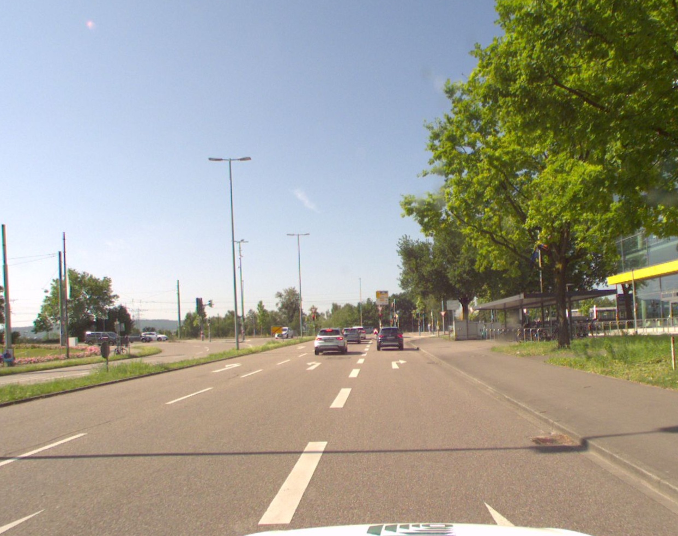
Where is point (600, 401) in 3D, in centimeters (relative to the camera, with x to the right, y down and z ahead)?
(455, 226, 850)

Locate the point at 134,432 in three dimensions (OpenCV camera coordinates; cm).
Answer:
(-307, 251, 834)

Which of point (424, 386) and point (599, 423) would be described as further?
point (424, 386)

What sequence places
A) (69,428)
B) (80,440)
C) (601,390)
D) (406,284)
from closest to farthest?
(80,440), (69,428), (601,390), (406,284)

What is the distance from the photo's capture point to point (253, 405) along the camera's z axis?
10.8 metres

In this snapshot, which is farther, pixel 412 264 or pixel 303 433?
pixel 412 264

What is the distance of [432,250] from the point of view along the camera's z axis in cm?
5136

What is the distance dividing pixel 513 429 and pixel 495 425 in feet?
1.57

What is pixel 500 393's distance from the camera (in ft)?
35.0

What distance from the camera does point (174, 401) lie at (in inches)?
467

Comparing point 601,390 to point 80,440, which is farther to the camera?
point 601,390

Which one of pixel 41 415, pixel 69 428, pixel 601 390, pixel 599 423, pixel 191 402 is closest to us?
pixel 599 423

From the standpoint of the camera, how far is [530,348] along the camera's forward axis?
933 inches

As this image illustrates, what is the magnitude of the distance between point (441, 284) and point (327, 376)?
2761cm

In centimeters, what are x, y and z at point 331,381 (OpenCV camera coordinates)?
(-15, 325, 1515)

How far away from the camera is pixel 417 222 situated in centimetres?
2197

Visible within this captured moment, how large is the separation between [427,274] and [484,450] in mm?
36990

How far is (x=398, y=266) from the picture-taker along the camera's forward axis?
4911 centimetres

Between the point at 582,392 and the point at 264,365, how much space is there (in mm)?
15674

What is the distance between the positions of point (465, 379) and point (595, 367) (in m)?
3.58

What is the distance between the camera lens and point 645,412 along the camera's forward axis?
725 cm

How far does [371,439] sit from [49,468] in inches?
150

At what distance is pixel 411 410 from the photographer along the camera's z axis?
9.36 meters
